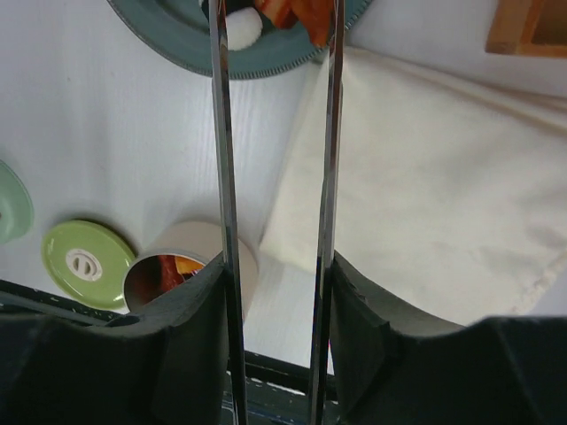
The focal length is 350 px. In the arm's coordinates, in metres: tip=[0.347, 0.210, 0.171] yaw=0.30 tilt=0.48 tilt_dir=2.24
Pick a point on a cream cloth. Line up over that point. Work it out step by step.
Cream cloth: pixel (452, 212)
Where the gripper would land: (313, 160)
Gap right in the picture ≈ 0.112 m
Gap up in the picture ≈ -0.037 m
Picture right, in the arm's axes = (cos(yaw), sin(yaw)) = (cos(0.30), sin(0.30)) = (0.955, 0.296)
Picture up, in the arm's axes = (-sin(yaw), cos(yaw)) = (-0.296, 0.955)
Move = gap right × picture right + gap up × picture up = 0.112 × (0.955, 0.296) + (-0.037) × (-0.296, 0.955) = (0.118, -0.002) m
Target = tip + move = (0.347, 0.210) + (0.118, -0.002) = (0.465, 0.208) m
Distance to move = √(0.118² + (-0.002)²) = 0.118 m
Lined up already (within 0.02 m)? 0.118 ≥ 0.02, so no
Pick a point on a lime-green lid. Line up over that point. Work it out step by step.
Lime-green lid: pixel (87, 260)
Where the gripper would land: (313, 160)
Gap right in the picture ≈ -0.243 m
Gap up in the picture ≈ -0.128 m
Picture right, in the arm's axes = (cos(yaw), sin(yaw)) = (cos(0.30), sin(0.30)) = (0.955, 0.296)
Picture up, in the arm's axes = (-sin(yaw), cos(yaw)) = (-0.296, 0.955)
Move = gap right × picture right + gap up × picture up = -0.243 × (0.955, 0.296) + (-0.128) × (-0.296, 0.955) = (-0.194, -0.194) m
Target = tip + move = (0.347, 0.210) + (-0.194, -0.194) = (0.153, 0.016) m
Distance to move = √((-0.194)² + (-0.194)²) = 0.274 m
Lined up already (within 0.02 m)? 0.274 ≥ 0.02, so no
